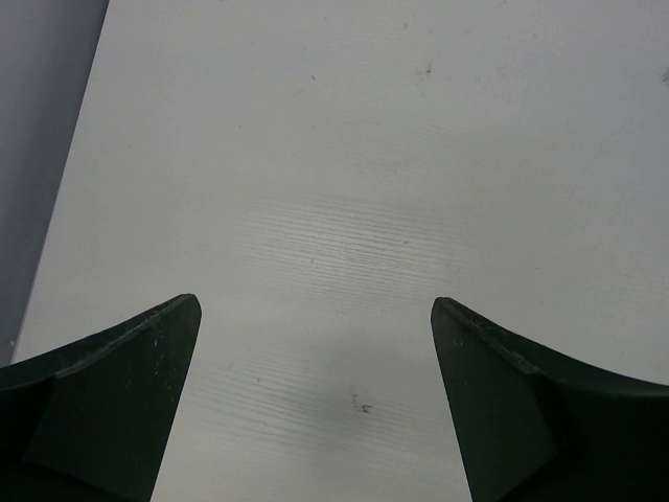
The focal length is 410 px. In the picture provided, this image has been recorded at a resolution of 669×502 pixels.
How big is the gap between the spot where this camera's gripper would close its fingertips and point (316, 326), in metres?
0.170

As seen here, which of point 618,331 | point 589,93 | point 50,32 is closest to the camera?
point 618,331

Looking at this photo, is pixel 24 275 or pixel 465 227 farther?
pixel 24 275

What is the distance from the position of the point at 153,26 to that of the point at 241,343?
0.932 feet

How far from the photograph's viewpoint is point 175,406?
0.422 ft

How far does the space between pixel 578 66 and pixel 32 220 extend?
47.8 cm

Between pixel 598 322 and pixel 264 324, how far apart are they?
0.253 metres

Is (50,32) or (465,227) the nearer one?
(465,227)

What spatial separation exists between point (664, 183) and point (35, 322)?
20.16 inches

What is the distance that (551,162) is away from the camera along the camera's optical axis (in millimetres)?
319

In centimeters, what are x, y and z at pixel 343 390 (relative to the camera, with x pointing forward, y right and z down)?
(30.9, 1.0, 10.1)

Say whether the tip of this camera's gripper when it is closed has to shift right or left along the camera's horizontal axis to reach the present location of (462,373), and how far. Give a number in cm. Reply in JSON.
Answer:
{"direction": "right", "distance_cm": 4.3}

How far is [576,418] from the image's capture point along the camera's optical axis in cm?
6.3

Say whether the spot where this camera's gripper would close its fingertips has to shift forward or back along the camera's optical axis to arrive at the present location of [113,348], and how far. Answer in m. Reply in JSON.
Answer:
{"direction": "back", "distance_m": 0.056}

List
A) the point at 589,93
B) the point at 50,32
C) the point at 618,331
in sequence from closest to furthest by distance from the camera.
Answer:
the point at 618,331, the point at 589,93, the point at 50,32

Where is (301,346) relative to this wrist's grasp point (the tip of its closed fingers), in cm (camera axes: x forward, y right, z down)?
(16.5, -1.6, 5.1)

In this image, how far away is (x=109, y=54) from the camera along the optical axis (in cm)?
35.2

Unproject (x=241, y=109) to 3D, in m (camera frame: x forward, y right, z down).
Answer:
(0.339, -0.073, -0.124)

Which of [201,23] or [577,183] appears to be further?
[201,23]

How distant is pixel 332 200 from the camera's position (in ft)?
1.069

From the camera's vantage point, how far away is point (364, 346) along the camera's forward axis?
12.28 inches

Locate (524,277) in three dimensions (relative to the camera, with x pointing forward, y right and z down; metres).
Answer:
(0.311, 0.148, 0.015)

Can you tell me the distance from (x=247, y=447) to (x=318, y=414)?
2.35 inches

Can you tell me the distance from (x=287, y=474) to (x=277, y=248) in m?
0.171

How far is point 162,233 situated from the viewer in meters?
0.331

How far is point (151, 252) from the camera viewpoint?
0.330 meters

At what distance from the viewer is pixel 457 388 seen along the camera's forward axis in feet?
0.397
